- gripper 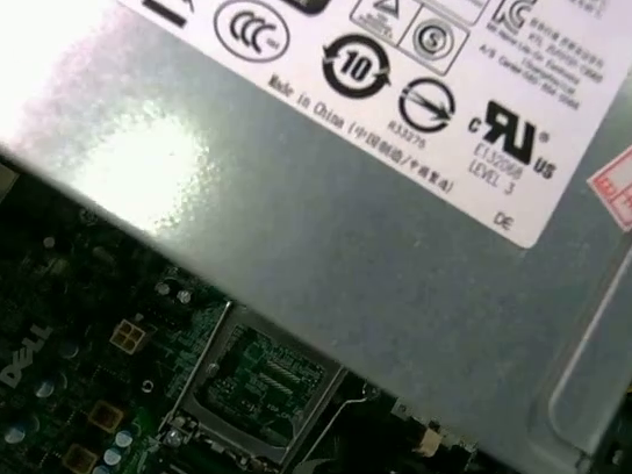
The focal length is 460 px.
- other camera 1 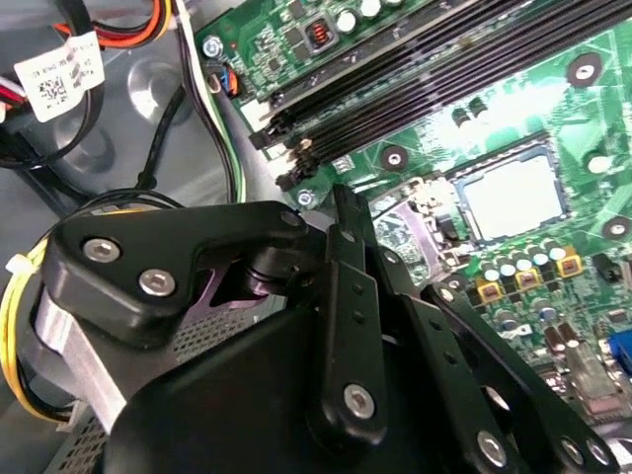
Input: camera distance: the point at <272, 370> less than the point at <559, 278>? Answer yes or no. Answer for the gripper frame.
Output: no
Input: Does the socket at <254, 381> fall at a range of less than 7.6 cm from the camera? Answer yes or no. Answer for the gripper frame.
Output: no
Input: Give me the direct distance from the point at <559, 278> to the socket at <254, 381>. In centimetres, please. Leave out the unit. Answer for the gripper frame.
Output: 15.4
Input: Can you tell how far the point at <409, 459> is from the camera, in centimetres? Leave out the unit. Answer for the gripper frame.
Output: 16.8
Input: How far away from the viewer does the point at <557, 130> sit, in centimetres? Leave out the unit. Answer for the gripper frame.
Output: 4.8
